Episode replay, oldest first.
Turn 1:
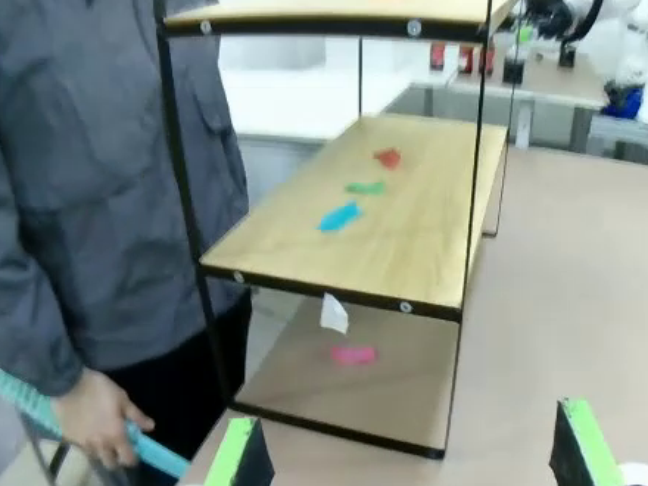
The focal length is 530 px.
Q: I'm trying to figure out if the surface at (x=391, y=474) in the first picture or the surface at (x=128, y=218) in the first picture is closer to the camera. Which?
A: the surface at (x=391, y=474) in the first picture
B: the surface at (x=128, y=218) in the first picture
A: A
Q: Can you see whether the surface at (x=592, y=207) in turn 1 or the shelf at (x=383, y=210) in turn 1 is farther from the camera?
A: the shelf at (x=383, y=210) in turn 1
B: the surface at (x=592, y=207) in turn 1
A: B
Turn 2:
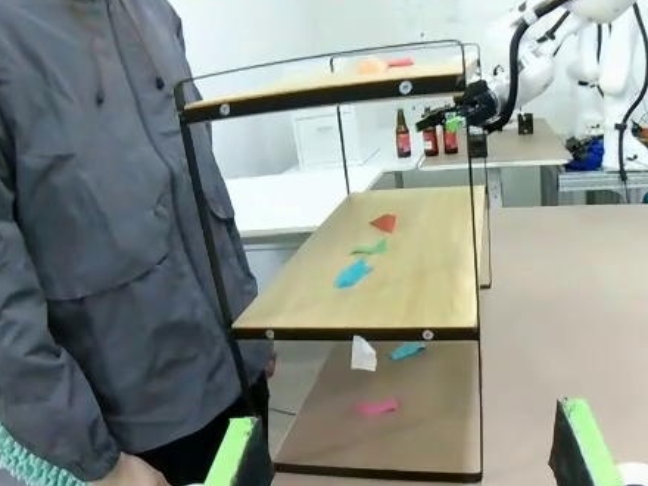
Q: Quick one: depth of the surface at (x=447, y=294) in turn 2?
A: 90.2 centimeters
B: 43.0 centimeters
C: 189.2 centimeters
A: B
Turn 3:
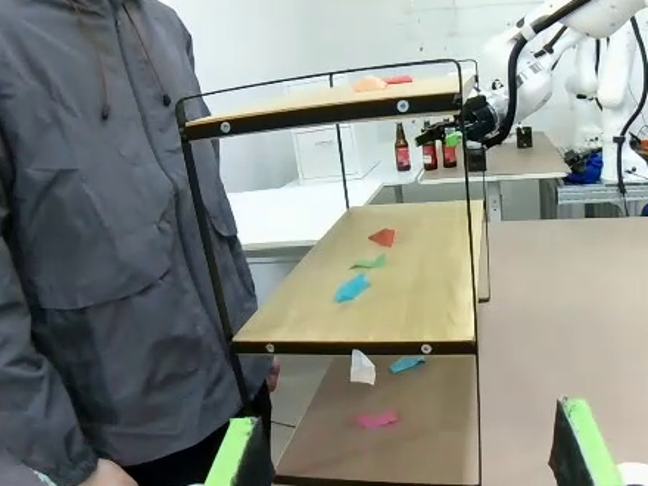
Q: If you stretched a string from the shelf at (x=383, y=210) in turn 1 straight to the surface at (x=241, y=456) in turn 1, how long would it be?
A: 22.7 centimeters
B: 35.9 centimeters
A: B
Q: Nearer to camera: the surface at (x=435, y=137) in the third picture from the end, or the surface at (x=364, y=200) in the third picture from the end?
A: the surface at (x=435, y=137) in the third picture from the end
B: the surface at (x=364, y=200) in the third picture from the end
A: B
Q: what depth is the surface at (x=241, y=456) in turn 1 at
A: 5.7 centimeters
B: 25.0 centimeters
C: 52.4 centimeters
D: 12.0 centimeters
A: D
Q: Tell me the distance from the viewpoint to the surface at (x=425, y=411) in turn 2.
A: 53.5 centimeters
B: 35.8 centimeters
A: A
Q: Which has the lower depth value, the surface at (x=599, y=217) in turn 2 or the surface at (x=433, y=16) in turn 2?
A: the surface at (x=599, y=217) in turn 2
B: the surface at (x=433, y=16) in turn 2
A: A
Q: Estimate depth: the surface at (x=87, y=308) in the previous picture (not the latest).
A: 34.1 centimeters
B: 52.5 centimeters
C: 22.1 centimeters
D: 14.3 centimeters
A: B
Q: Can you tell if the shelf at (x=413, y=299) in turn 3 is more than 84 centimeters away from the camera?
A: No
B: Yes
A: A
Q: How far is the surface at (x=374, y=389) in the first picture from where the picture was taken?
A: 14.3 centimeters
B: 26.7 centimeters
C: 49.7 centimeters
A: C
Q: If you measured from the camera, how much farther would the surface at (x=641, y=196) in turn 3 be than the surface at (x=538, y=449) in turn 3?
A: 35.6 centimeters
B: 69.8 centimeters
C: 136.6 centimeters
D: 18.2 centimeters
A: C
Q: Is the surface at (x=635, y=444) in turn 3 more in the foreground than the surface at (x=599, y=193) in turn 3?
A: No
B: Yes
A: B
